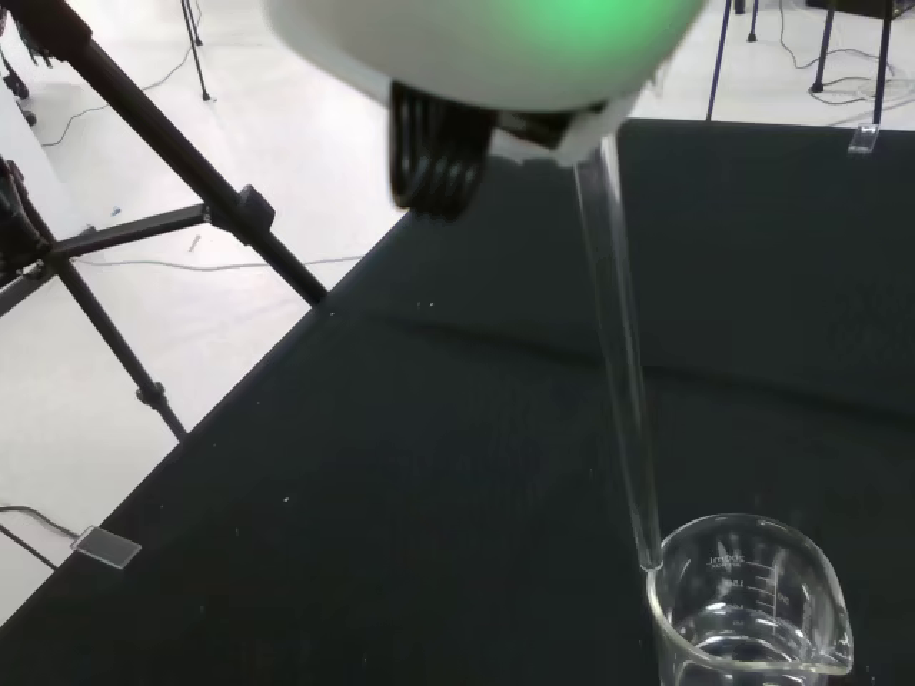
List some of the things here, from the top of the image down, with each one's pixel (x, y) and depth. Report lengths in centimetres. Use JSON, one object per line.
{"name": "clear plastic clip", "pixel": [864, 140], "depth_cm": 73.2}
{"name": "black tripod", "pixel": [30, 255], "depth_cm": 73.7}
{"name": "clear plastic clip", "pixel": [107, 548], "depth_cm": 53.6}
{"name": "clear glass beaker", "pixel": [734, 599], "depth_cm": 37.5}

